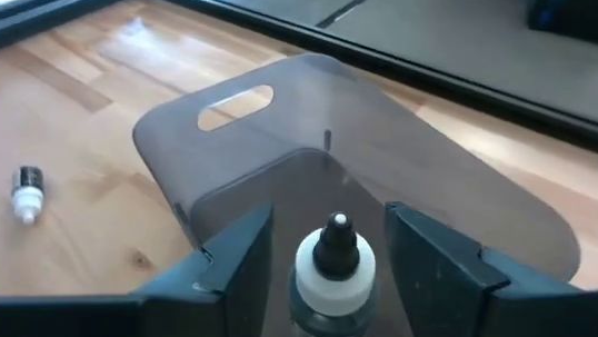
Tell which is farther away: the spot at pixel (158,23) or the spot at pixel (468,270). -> The spot at pixel (158,23)
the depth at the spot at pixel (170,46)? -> 16.8 in
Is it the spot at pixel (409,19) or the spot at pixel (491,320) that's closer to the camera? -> The spot at pixel (491,320)
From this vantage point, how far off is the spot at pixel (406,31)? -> 79.4 in
